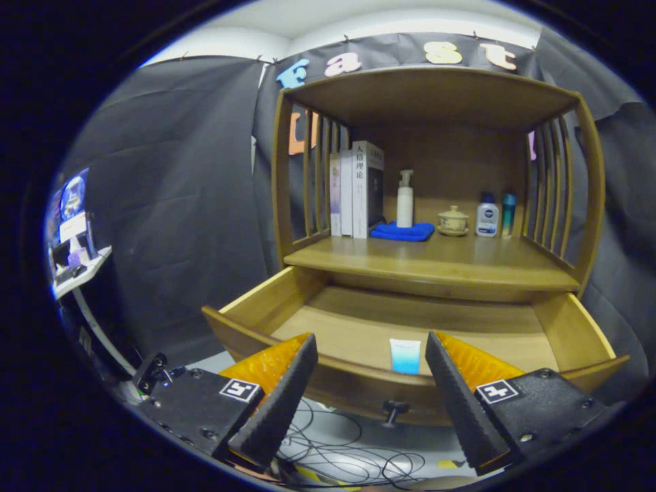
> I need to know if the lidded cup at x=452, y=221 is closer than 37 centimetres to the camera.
no
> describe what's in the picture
A two-finger gripper faces a wooden cabinet with an open drawer and a shelf of assorted items, with dark curtains behind it.
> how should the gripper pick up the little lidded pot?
Gently by the body, kept upright
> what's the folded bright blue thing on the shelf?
It looks like a folded cloth or small towel.
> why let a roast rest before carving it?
Resting lets the juices settle so less runs out when you cut it.
